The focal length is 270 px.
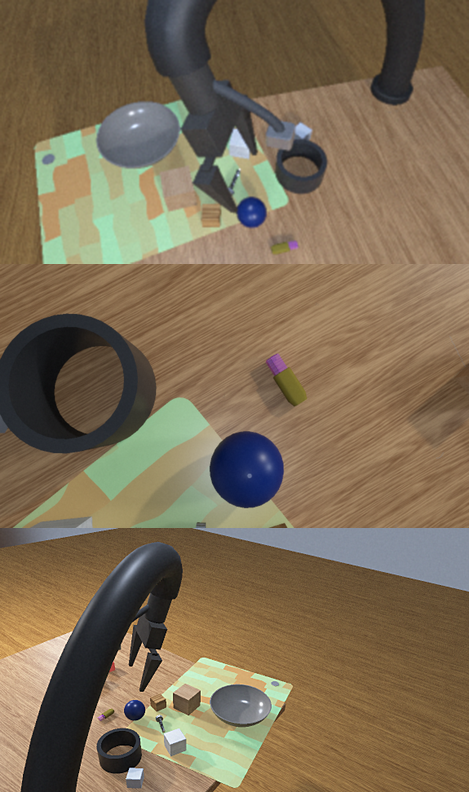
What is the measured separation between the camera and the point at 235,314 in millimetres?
239

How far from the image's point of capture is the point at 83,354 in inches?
9.13

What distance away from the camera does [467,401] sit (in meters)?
0.238

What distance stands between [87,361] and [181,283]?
106 mm

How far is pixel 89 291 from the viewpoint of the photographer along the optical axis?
0.777ft

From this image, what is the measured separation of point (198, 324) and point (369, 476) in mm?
196

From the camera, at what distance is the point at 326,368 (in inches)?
9.32

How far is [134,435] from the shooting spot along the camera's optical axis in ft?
0.742

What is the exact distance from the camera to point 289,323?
0.239 meters

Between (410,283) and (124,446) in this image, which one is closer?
(124,446)

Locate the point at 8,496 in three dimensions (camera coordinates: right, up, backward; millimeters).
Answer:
(-184, -82, -220)

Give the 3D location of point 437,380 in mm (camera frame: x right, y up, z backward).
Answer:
(179, 13, -238)

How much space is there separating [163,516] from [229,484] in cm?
8.2

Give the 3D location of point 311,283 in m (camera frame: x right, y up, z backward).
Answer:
(0.069, 0.101, -0.243)

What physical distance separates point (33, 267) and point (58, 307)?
0.143ft

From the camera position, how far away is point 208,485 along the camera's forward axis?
0.224m

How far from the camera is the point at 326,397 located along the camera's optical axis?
23.4 centimetres

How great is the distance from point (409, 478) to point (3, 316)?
1.229ft

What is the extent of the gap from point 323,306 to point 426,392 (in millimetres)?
118
